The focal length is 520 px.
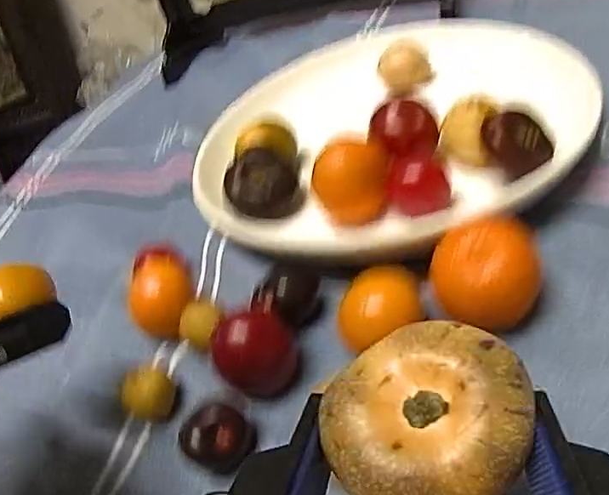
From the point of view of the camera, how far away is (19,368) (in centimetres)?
30.6

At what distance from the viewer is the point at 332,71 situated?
1.333 ft

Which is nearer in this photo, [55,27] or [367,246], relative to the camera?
[367,246]

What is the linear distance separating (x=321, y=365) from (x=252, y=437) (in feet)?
0.150

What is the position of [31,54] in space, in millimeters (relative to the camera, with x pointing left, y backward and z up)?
(906, -1430, 605)

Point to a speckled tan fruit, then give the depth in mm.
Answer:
[428,432], 93 mm

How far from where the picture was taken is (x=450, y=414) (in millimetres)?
94

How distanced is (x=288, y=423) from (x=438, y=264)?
0.090m

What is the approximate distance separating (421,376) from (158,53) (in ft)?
2.360

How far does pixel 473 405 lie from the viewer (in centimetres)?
9.3

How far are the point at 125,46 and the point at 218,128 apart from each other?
4.633ft

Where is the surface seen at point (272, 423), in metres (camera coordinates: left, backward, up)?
(0.016, -0.212, -0.073)

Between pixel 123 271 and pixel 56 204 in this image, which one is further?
pixel 56 204

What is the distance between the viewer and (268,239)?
248 millimetres

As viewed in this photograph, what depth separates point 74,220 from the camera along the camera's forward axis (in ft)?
1.371

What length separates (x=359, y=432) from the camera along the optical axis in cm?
9.8

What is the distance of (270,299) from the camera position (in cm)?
23.5

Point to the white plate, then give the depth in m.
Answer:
[549, 77], 0.304 m
